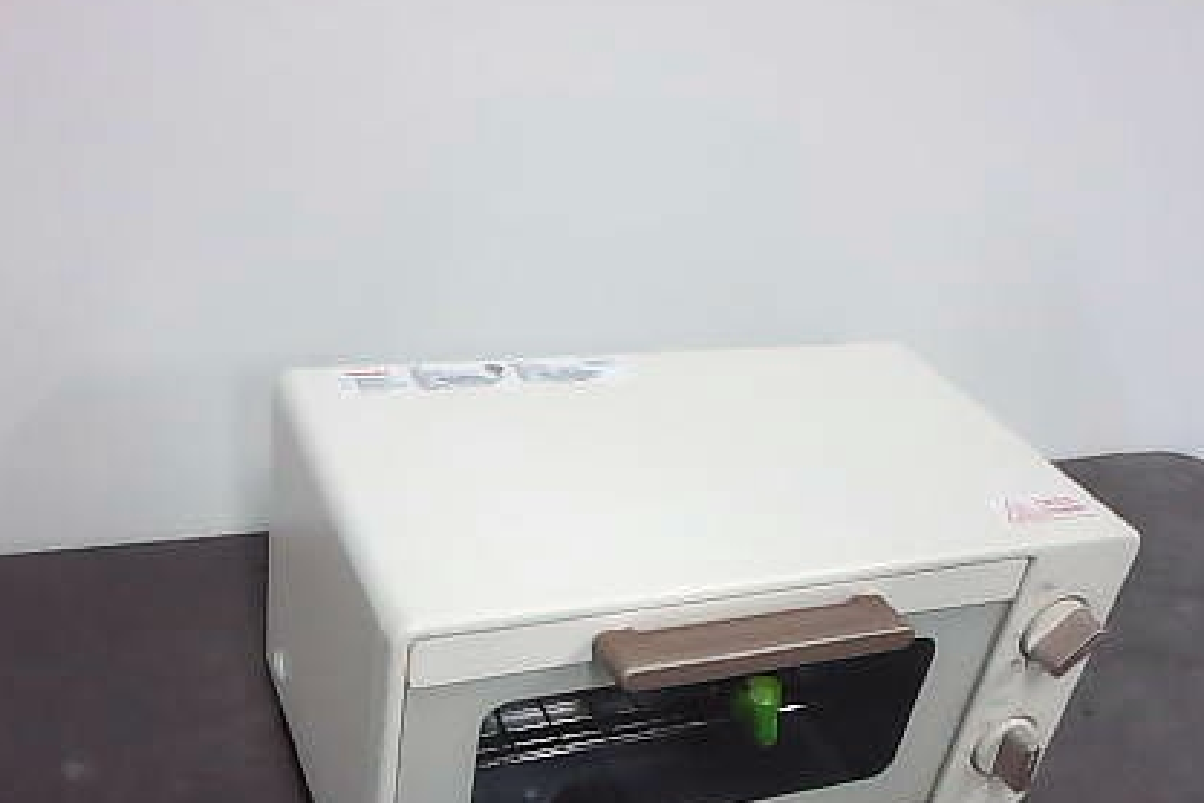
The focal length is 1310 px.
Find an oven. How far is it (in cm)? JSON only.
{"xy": [685, 486], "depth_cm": 58.5}
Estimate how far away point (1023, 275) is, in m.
1.012
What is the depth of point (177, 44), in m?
0.693
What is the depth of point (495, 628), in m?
0.487
